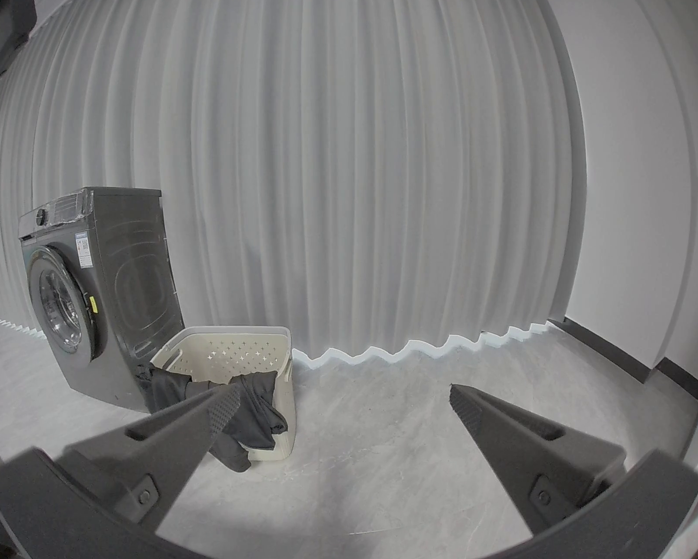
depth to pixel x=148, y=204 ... 26.8 inches
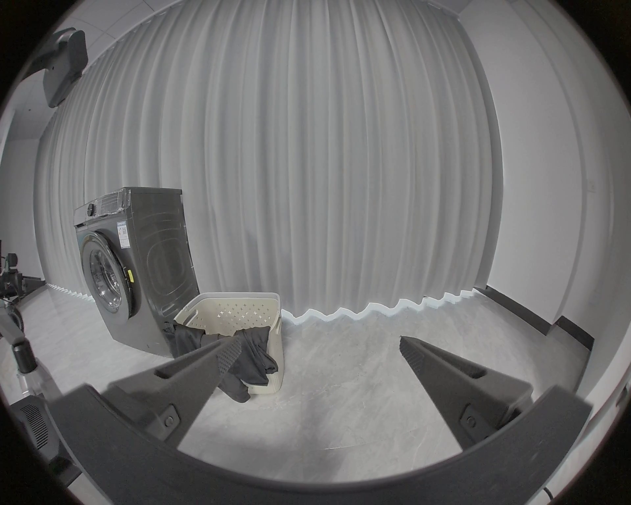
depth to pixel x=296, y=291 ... 39.1 inches
